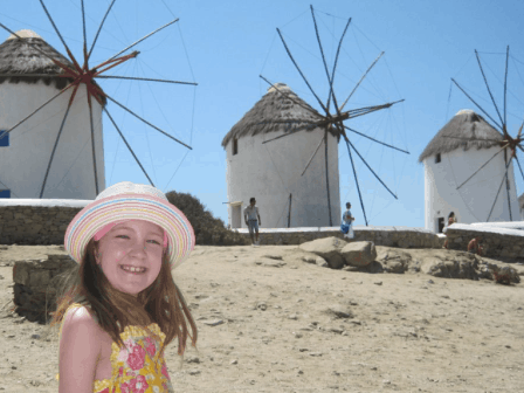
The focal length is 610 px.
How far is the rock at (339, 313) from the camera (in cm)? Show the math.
Edge pixels: (326, 311), (352, 316)
True size ≈ 33.2 cm
Size in pixels = sqrt((352 - 326)^2 + (316 - 311)^2) = 26 px
Depth = focal length * true size / size in pixels = 610 * 33.2 / 26 = 778.9 cm
